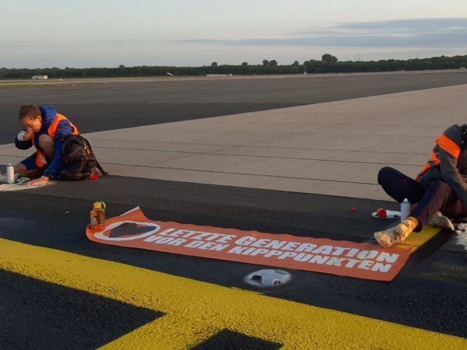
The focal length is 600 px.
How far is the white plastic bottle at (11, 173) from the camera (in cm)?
751.6
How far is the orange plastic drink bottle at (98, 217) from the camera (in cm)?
528.1
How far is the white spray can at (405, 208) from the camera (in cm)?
529.3
